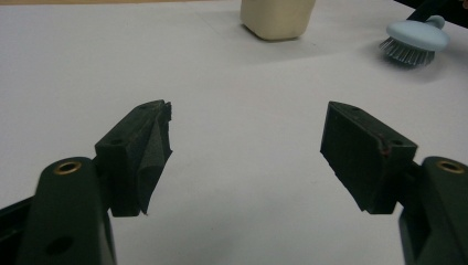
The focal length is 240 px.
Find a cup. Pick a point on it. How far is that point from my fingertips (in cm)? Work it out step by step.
Where the fingertips would meet: at (244, 122), depth ≈ 10.8 cm
Cup: at (276, 18), depth ≈ 30.5 cm
Ahead = object depth - fingertip depth = 30.5 - 10.8 = 19.7 cm
Right of the fingertips ≈ 4.9 cm
Down from the fingertips ≈ -14.2 cm
Straight-line distance = √(ahead² + right² + down²) = √(19.7² + 4.9² + (-14.2)²) = 24.8 cm
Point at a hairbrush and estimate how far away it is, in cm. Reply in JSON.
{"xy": [415, 36], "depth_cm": 29.7}
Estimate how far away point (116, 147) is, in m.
0.072
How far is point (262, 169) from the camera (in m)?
0.171
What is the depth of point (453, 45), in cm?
41.2
